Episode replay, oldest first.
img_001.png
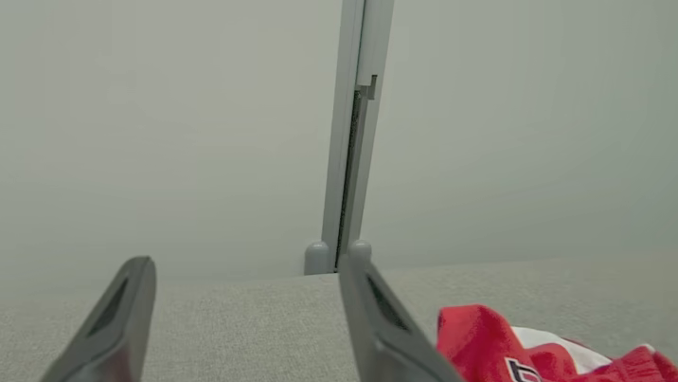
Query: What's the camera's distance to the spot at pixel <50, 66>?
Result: 21.9 inches.
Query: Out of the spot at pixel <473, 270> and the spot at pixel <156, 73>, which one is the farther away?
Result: The spot at pixel <156, 73>.
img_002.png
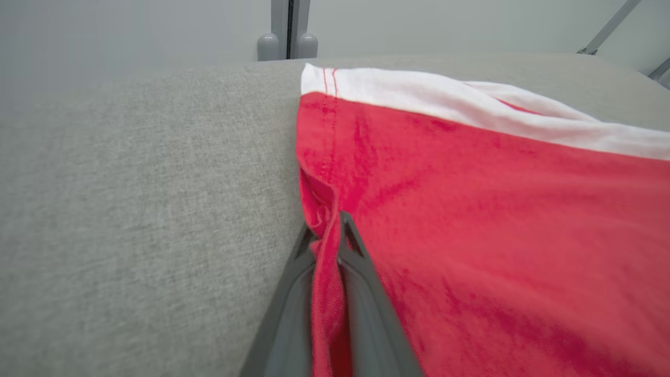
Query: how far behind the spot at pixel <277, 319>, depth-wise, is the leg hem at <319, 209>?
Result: 1.6 inches.
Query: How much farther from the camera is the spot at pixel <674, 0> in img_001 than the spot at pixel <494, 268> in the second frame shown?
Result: 28.0 inches.
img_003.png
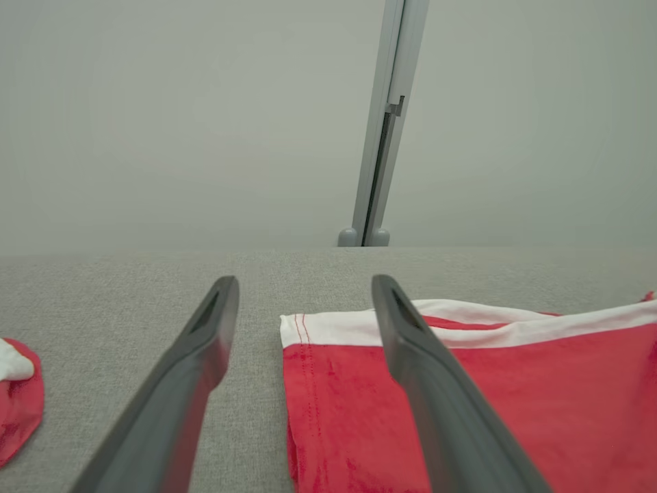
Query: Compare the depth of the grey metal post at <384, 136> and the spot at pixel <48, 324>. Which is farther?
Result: The grey metal post at <384, 136>.
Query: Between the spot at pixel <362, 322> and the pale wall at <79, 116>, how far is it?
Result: 23.8 inches.
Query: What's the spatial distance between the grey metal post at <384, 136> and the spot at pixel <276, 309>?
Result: 19.8 inches.
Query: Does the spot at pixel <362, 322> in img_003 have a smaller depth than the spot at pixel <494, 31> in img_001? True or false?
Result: True.
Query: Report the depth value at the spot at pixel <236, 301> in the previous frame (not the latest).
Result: 3.2 inches.
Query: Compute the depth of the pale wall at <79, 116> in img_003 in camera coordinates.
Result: 21.3 inches.
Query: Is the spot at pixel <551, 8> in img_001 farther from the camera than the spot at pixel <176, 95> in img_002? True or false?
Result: True.
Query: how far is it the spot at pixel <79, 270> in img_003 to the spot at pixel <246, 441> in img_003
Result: 10.0 inches.
